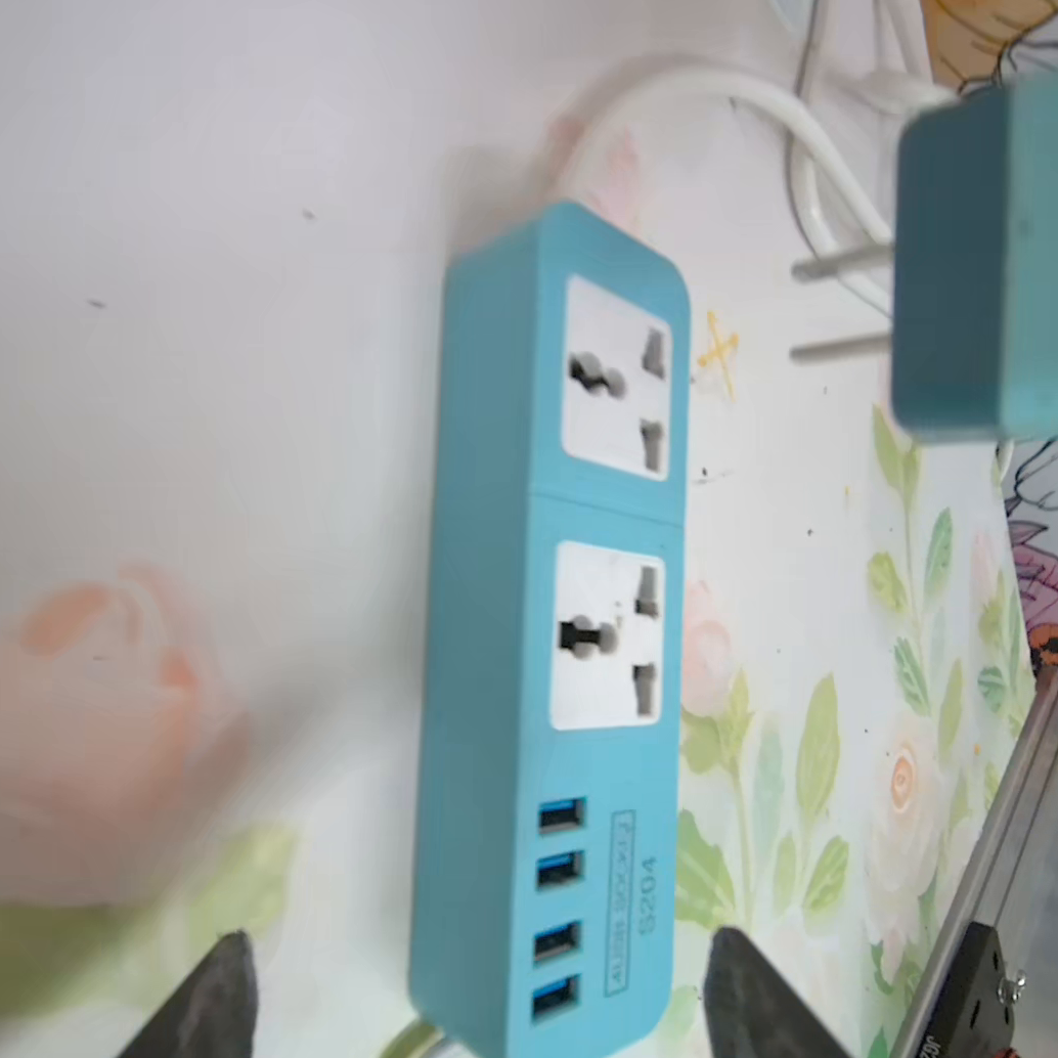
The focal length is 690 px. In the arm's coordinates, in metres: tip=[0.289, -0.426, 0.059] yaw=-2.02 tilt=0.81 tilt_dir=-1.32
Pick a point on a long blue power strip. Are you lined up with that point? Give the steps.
Long blue power strip: pixel (541, 952)
Going straight down, the gripper lands at: (330, 865)
Offset right in the picture: about 0.030 m
Offset up in the picture: about -0.014 m
Picture right, in the arm's axes = (cos(yaw), sin(yaw)) = (cos(-2.02), sin(-2.02)) = (-0.434, -0.901)
Picture up, in the arm's axes = (-sin(yaw), cos(yaw)) = (0.901, -0.434)
Move = offset right * picture right + offset up * picture up = 0.030 * (-0.434, -0.901) + (-0.014) * (0.901, -0.434) = (-0.026, -0.021) m
New position = tip + move = (0.289, -0.426) + (-0.026, -0.021) = (0.263, -0.447) m
Length of the move = sqrt((-0.026)^2 + (-0.021)^2) = 0.033 m
Lined up (within 0.02 m)? 0.033 >= 0.02, so no
